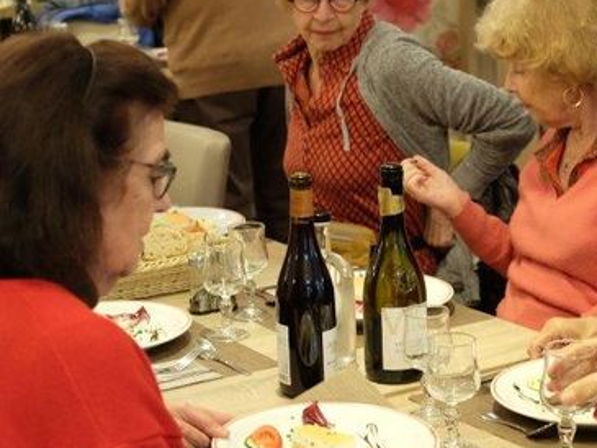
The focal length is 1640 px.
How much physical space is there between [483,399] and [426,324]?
13cm

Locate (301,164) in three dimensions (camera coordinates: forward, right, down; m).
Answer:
(3.72, 0.01, -0.14)

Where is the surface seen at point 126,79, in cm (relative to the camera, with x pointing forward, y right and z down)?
(174, -18, -15)

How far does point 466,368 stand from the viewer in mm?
2049

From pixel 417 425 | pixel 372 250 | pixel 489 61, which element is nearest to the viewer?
pixel 417 425

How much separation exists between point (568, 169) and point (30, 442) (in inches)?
61.9

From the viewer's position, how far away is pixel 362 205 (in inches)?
141

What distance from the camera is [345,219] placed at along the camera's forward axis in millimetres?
3618

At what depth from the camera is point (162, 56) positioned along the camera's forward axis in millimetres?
5485

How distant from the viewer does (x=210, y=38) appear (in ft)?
16.6

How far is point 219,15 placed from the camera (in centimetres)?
507

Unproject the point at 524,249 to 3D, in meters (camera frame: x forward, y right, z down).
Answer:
(2.97, 0.41, 0.05)

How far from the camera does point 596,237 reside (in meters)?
2.83

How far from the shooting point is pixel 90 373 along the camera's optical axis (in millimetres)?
1555

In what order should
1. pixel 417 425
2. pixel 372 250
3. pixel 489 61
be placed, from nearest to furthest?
pixel 417 425, pixel 372 250, pixel 489 61

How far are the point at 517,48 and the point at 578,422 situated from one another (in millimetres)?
906

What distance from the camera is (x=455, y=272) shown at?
3446 mm

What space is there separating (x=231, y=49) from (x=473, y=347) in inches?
122

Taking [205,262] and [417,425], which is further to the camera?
[205,262]

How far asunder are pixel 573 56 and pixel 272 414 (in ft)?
3.04

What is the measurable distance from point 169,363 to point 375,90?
1.19m

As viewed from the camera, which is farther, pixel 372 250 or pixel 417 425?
pixel 372 250
